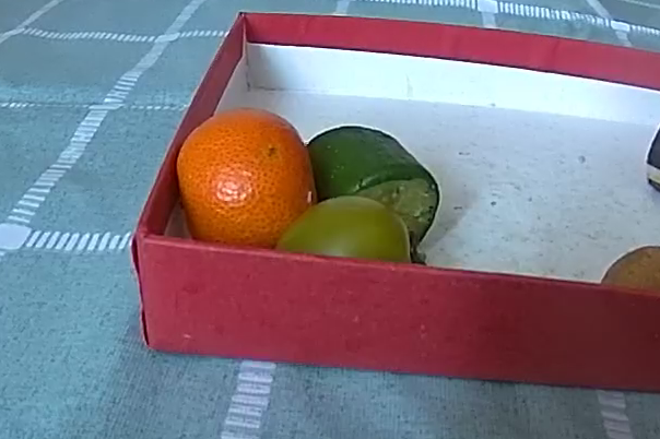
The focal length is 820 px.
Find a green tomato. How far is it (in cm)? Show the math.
Position in the image: (352, 226)
Edge pixels: (295, 222), (408, 231)
Span in pixels = √((408 - 295)² + (231 - 222)²) = 113 px
Real span ≈ 2.7 cm
Depth = focal length · real span / span in pixels = 820 · 2.7 / 113 = 19.6 cm
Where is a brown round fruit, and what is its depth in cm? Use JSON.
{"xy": [649, 267], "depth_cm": 19.1}
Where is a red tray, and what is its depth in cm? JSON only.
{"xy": [217, 300], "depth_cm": 19.0}
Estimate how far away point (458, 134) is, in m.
0.306
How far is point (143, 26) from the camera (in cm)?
43.1
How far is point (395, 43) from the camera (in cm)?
32.8
